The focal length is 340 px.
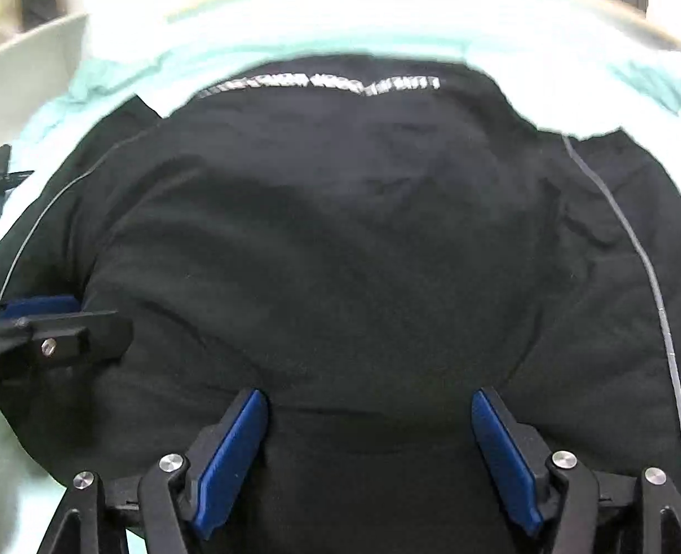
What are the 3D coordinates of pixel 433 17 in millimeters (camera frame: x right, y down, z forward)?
(190, -599, 586)

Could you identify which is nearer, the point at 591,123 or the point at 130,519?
the point at 130,519

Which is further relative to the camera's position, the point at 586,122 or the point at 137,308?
the point at 586,122

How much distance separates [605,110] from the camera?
0.37 meters

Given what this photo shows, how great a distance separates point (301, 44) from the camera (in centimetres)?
63.2

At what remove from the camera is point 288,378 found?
0.11 m

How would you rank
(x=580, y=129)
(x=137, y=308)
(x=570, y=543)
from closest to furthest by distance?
(x=570, y=543) → (x=137, y=308) → (x=580, y=129)

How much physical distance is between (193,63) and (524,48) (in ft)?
2.52

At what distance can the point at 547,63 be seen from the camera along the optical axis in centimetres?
49.6

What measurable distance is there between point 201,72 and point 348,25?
1.150 feet

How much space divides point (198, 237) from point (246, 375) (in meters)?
0.07

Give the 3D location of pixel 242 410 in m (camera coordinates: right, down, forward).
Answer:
(-0.030, 0.039, 0.093)

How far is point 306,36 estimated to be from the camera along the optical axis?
0.64 meters

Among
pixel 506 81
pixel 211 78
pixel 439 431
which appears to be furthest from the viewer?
pixel 211 78

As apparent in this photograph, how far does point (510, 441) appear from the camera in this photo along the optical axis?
2.84 inches

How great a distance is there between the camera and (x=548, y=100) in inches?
15.45

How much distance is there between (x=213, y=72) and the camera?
61.3 cm

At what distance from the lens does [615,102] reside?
1.309 feet

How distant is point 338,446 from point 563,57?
820 mm

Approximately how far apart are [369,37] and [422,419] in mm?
762

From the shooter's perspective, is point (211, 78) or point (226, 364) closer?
point (226, 364)

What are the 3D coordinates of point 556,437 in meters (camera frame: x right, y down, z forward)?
(0.074, 0.055, 0.090)

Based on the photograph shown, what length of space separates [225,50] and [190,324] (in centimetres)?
81.5
